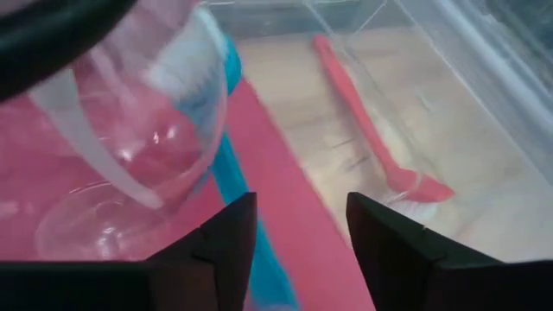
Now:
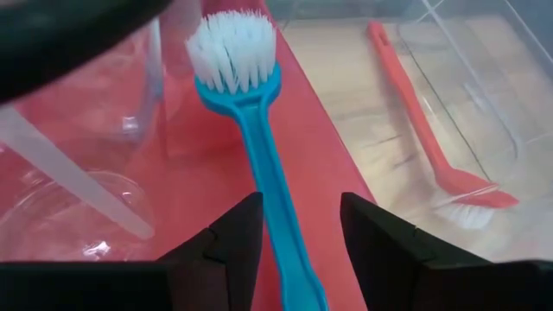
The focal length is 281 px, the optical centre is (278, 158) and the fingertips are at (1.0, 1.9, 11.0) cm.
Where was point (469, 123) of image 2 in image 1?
[416, 125]
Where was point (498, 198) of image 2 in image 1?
[440, 192]
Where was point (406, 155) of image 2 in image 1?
[358, 158]
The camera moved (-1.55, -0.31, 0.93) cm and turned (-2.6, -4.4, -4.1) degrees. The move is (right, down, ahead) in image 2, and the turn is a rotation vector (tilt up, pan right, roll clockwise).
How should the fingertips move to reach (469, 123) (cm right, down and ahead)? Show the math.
In image 1: (416, 125)
Lens distortion: small
With the camera's turn undone = (416, 125) rotated by (2.6, 4.4, 4.1) degrees = (447, 122)
Shift in x = 447 - 469 = -22 px
Pixels from centre = 447 - 278 = 169 px
Depth = (focal length * move right - pixels from centre * move ahead) / shift = (281 * (-1.55) - 169 * 0.93) / (-22) = (-435.55 - 157.17) / (-22) = -592.72 / (-22) = 26.9 cm
Right of the camera ~ 18.5 cm
Down from the camera ~ -3.3 cm
From the fingertips = (right, down, depth) - fingertips = (18.5, -3.3, 26.9) - (1.0, 1.9, 11.0) = (17.5, -5.2, 15.9) cm
If I closed now, would that point be between the fingertips? no
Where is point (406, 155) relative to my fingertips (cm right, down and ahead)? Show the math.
In image 1: (358, 158)
Lens distortion: small
With the camera's turn undone = (358, 158) rotated by (2.6, 4.4, 4.1) degrees = (382, 152)
Shift in x = 382 - 406 = -24 px
Pixels from centre = 382 - 278 = 104 px
Depth = (focal length * move right - pixels from centre * move ahead) / shift = (281 * (-1.55) - 104 * 0.93) / (-24) = (-435.55 - 96.72) / (-24) = -532.27 / (-24) = 22.2 cm
Right of the camera = (x - centre x) * depth / focal length = (406 - 278) * 22.2 / 281 = 10.1 cm
Down from the camera = (y - centre y) * depth / focal length = (155 - 158) * 22.2 / 281 = -0.2 cm
From the fingertips = (right, down, depth) - fingertips = (10.1, -0.2, 22.2) - (1.0, 1.9, 11.0) = (9.1, -2.1, 11.2) cm
If I closed now, would that point be between the fingertips? no
